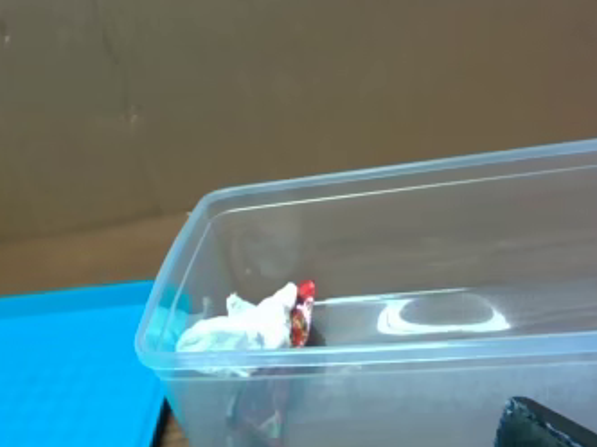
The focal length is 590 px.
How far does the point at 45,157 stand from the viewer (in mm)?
597

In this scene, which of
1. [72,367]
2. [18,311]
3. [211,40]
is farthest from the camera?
[211,40]

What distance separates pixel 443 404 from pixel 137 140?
0.438m

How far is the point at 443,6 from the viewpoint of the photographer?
53.8 cm

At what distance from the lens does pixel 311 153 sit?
0.600 metres

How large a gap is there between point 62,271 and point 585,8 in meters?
0.538

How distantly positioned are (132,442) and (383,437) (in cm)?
15.8

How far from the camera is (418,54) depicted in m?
0.557

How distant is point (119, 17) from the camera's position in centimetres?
53.3

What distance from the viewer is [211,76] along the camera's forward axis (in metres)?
0.562

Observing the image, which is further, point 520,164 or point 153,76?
point 153,76

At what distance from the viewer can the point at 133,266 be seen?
1.795 ft

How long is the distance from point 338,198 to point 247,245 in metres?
0.073

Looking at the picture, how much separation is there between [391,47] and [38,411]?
42.9 centimetres

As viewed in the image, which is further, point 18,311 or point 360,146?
point 360,146

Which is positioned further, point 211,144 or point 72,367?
point 211,144

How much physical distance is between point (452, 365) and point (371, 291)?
0.191 meters

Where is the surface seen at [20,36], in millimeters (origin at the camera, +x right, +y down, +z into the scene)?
(-273, -185, 538)

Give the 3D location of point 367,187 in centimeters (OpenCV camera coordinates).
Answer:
(4.5, -2.4, 40.0)

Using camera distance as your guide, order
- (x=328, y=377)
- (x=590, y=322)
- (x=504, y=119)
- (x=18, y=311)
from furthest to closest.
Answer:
(x=504, y=119)
(x=18, y=311)
(x=590, y=322)
(x=328, y=377)

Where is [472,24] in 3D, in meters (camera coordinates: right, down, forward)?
(0.153, -0.179, 0.546)

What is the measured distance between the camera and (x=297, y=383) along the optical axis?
25.2 centimetres

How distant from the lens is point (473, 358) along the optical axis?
240mm
